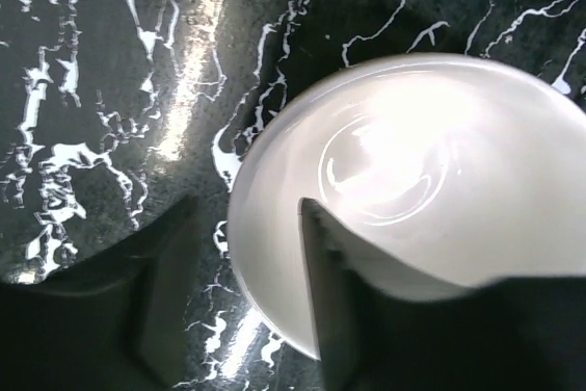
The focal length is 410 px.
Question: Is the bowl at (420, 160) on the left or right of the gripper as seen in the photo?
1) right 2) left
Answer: 1) right

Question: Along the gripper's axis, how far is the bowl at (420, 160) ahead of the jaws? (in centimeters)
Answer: 2.8 cm

